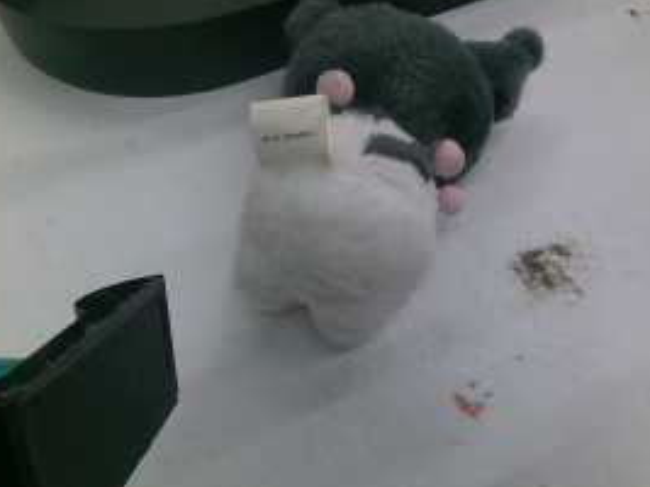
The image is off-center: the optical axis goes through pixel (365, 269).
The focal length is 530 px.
- Tell me the coordinates of the plush toy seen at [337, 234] in the camera's frame of reference, where the axes are x right, y down, z forward, in metres.
= [-0.006, -0.007, 0.114]
- Could you estimate the x, y, z coordinates of the grey plush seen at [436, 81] relative to the camera? I'd like them in metres, and the axes are x right, y down, z forward.
= [0.019, -0.051, 0.143]
- how far is the white label from the camera along each axis (x right, y down, z forward)? give three numbers in metres.
= [-0.017, -0.032, 0.115]
